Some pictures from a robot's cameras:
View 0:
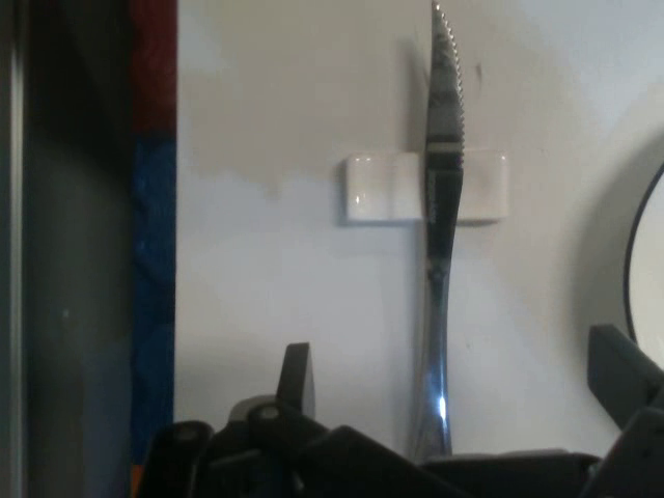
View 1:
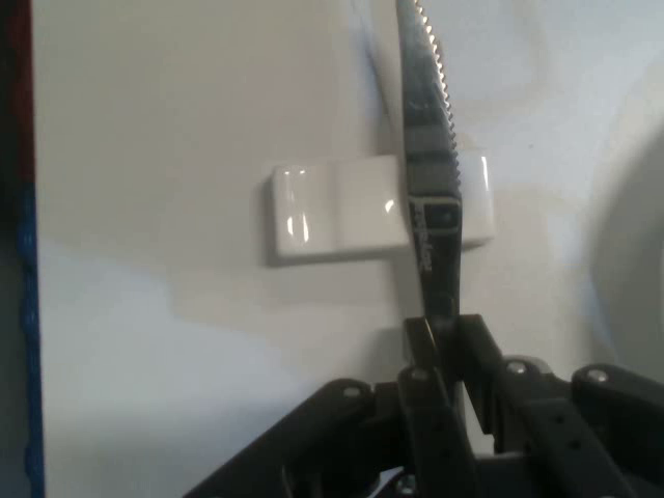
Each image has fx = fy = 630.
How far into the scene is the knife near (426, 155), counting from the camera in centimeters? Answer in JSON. {"result_cm": 17.5}
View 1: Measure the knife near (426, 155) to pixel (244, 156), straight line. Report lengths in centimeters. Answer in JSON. {"result_cm": 7.8}
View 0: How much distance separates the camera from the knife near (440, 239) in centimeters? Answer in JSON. {"result_cm": 28.9}
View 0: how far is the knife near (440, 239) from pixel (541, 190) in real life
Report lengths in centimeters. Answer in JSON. {"result_cm": 5.2}
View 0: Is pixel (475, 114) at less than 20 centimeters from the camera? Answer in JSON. {"result": false}
